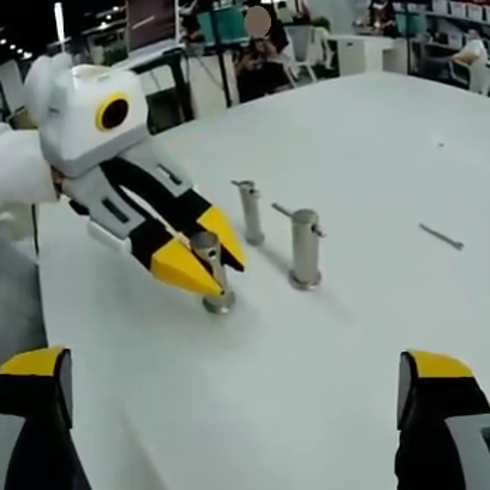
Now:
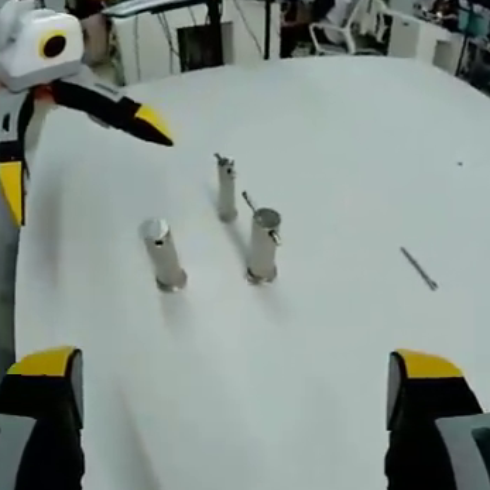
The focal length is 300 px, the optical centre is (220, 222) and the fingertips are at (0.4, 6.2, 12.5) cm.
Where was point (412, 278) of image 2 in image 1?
[437, 246]
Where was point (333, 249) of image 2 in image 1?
[362, 242]
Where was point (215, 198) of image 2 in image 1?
[241, 225]
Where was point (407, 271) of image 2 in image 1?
[431, 242]
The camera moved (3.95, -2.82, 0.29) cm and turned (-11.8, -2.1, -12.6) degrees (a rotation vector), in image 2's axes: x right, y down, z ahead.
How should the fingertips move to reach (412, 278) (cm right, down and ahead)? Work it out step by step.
In image 1: (437, 246)
Lens distortion: too large to triangulate
Depth ≈ 22.2 cm
Right of the camera ≈ 16.9 cm
Down from the camera ≈ 5.0 cm
Offset = (right, down, depth) - fingertips = (16.9, 5.0, 22.2) - (0.4, 6.2, 12.5) = (16.5, -1.2, 9.7) cm
Between the fingers? no
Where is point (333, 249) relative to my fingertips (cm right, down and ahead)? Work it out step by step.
In image 1: (362, 242)
Lens distortion: too large to triangulate
Depth ≈ 25.1 cm
Right of the camera ≈ 10.0 cm
Down from the camera ≈ 2.4 cm
Offset = (right, down, depth) - fingertips = (10.0, 2.4, 25.1) - (0.4, 6.2, 12.5) = (9.6, -3.8, 12.6) cm
Between the fingers? no
